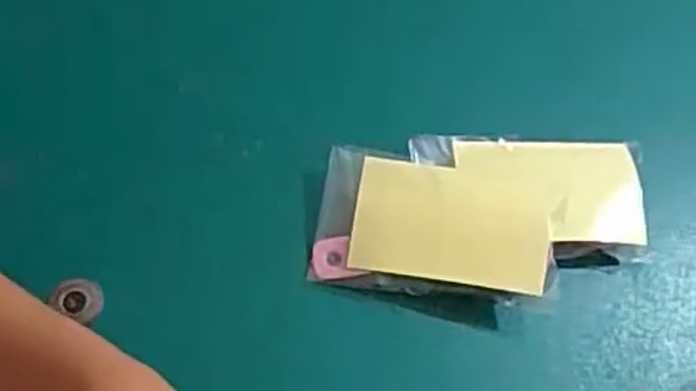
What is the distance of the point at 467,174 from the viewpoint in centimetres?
44.4

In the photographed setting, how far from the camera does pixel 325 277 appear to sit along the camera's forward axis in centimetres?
42.8

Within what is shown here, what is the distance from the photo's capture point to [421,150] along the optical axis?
46.4 cm

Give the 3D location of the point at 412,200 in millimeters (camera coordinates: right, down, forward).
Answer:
(31, 3, 431)

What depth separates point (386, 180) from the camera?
1.433 feet

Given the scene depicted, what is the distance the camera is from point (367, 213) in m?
0.430

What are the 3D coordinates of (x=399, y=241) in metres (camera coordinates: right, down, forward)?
(0.024, 0.022, 0.422)

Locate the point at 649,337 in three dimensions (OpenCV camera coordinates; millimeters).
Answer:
(145, 69, 435)

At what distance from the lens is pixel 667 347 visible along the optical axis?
1.425 feet

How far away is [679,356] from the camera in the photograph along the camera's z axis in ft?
1.422

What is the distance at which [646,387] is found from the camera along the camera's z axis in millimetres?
425

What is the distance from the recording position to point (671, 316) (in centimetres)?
44.1

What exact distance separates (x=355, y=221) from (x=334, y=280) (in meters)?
0.030
